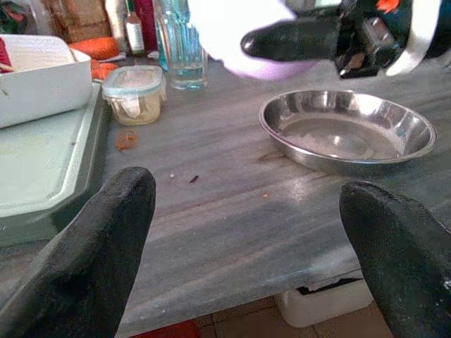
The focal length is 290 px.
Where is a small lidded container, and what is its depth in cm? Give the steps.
Position in the image: (134, 92)
Endpoints: (103, 95), (165, 95)
Apparent size = 165 - 103 = 62 px
Real size ≈ 6.6 cm
Distance = focal length · real size / apparent size = 290 · 6.6 / 62 = 30.9 cm
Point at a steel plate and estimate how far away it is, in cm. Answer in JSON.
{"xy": [348, 131], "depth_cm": 29.4}
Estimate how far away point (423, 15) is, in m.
0.152
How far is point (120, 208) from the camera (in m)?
0.071
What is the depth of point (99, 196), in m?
0.077
